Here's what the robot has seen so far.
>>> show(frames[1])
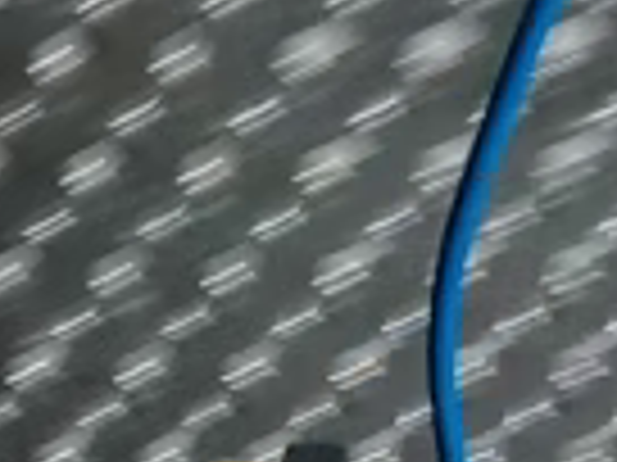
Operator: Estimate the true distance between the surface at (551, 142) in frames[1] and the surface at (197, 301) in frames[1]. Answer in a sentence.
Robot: The segment joining the surface at (551, 142) in frames[1] and the surface at (197, 301) in frames[1] has a length of 6.9 cm.
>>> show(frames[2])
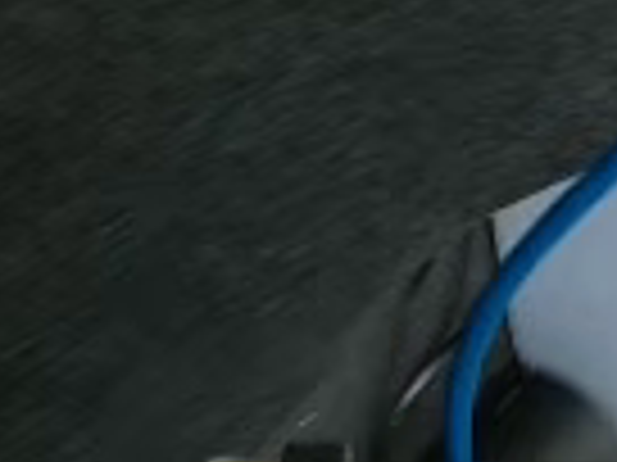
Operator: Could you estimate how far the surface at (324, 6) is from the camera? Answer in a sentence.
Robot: In this image, the depth of the surface at (324, 6) is roughly 45.7 cm.
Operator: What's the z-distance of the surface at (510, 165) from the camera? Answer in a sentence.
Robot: The range from the camera to the surface at (510, 165) is 50.1 cm.
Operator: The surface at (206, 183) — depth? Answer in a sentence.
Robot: Along the camera's viewing axis, the surface at (206, 183) is 45.7 cm out.
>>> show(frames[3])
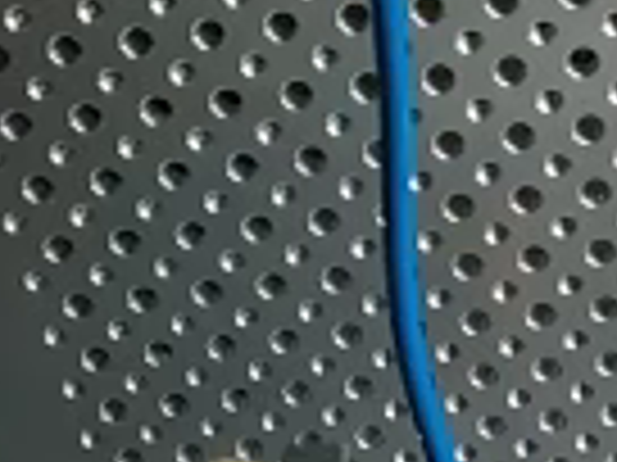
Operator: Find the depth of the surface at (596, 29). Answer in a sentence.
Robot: From the viewpoint of this photo, the surface at (596, 29) is 36.7 cm away.
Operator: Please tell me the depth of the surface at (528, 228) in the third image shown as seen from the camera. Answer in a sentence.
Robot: Seen from the camera, the surface at (528, 228) in the third image shown lies at a depth of 39.7 cm.
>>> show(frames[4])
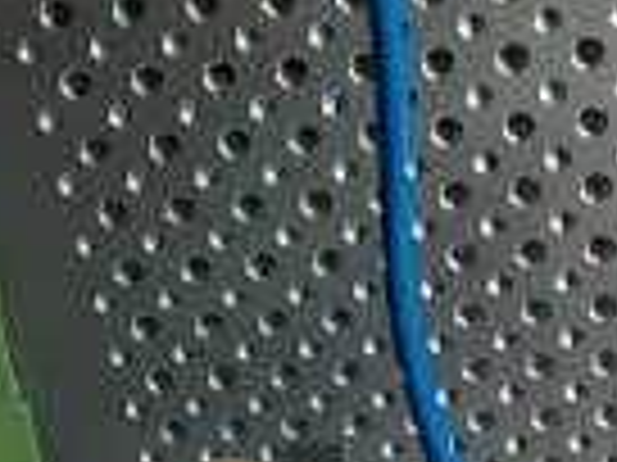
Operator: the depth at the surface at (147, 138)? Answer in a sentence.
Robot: The range from the camera to the surface at (147, 138) is 39.3 cm.
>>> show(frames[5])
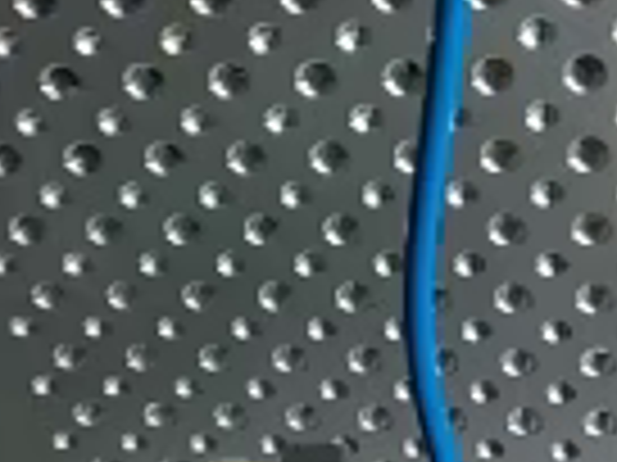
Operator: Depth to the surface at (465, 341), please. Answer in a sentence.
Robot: Looking through the camera, the surface at (465, 341) is about 34.0 cm away.
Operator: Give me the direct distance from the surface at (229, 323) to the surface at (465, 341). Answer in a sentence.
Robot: Between the surface at (229, 323) and the surface at (465, 341), the distance is 6.1 cm.
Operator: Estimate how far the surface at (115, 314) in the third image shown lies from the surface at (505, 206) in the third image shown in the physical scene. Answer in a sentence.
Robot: The distance of the surface at (505, 206) in the third image shown from the surface at (115, 314) in the third image shown is about 12.5 cm.
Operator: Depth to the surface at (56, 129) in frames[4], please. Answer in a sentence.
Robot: From where the picture was taken, the surface at (56, 129) in frames[4] is about 39.9 cm away.
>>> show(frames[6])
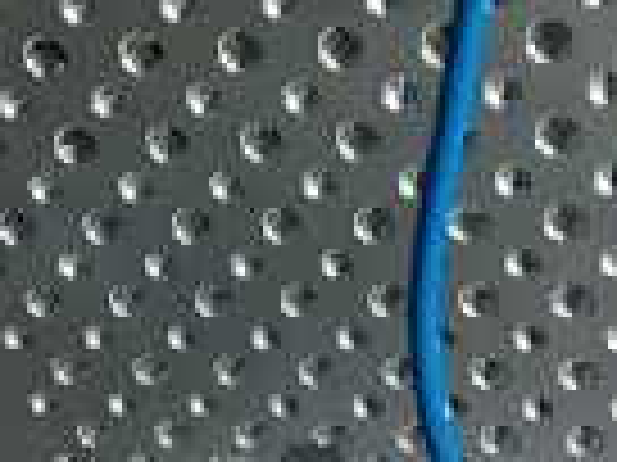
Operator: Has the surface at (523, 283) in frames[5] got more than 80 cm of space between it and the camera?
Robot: Nope.
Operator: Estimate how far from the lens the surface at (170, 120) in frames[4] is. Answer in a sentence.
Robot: The distance between the camera and the surface at (170, 120) in frames[4] comes out to 38.9 cm.
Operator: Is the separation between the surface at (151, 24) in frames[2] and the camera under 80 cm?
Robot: Yep.
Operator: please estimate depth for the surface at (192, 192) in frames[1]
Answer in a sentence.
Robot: The surface at (192, 192) in frames[1] sits 23.5 cm from the camera.
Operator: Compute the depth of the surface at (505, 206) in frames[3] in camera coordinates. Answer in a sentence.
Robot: The distance from the camera to the surface at (505, 206) in frames[3] is 39.5 cm.
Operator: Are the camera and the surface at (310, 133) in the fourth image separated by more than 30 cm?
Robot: Yep.
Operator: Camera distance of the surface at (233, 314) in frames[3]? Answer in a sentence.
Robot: The scene depth at the surface at (233, 314) in frames[3] is 42.4 cm.
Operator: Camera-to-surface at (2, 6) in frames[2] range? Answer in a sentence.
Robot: The scene depth at the surface at (2, 6) in frames[2] is 41.3 cm.
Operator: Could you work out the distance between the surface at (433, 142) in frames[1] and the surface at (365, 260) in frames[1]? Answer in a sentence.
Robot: The direct distance between the surface at (433, 142) in frames[1] and the surface at (365, 260) in frames[1] works out to 2.5 cm.
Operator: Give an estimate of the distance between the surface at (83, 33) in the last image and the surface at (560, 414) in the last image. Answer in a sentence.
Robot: The segment joining the surface at (83, 33) in the last image and the surface at (560, 414) in the last image has a length of 12.9 cm.
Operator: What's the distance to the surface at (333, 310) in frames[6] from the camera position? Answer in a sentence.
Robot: The scene depth at the surface at (333, 310) in frames[6] is 30.0 cm.
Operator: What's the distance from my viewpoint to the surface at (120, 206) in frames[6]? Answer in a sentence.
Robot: The z-distance from the camera to the surface at (120, 206) in frames[6] is 29.8 cm.
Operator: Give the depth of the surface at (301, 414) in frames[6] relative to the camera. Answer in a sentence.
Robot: Relative to the camera, the surface at (301, 414) in frames[6] sits at a depth of 31.9 cm.
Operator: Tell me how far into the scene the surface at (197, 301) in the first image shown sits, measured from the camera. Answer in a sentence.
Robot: The surface at (197, 301) in the first image shown is at a depth of 24.4 cm.
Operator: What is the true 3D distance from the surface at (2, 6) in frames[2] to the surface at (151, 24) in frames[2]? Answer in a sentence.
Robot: The surface at (151, 24) in frames[2] lies at a distance from the surface at (2, 6) in frames[2] of about 4.5 cm.
